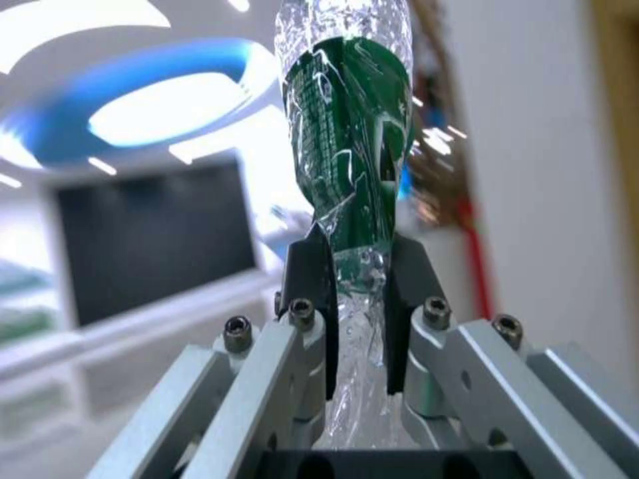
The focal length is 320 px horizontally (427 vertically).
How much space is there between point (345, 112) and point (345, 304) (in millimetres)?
49

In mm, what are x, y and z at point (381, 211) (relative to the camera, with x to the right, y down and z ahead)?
(20, -7, 109)

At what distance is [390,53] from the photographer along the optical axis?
113mm

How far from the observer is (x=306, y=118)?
11.6cm

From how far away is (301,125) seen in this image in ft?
0.39

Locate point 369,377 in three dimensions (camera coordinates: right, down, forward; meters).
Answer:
(0.017, 0.036, 0.112)

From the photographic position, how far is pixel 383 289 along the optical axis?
109 millimetres

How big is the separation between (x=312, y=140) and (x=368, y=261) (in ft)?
0.12

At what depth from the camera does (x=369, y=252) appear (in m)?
0.11

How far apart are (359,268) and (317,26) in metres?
0.07

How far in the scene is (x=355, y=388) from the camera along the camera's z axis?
4.41 inches

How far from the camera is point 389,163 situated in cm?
11.1

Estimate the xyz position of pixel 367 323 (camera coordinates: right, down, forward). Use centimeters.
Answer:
(1.6, 2.1, 11.0)

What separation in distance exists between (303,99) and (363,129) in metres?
0.02

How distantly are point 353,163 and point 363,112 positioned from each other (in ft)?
0.04

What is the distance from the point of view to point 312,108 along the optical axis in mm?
114

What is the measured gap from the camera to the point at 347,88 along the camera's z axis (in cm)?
11.0

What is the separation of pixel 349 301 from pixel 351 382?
0.02 m
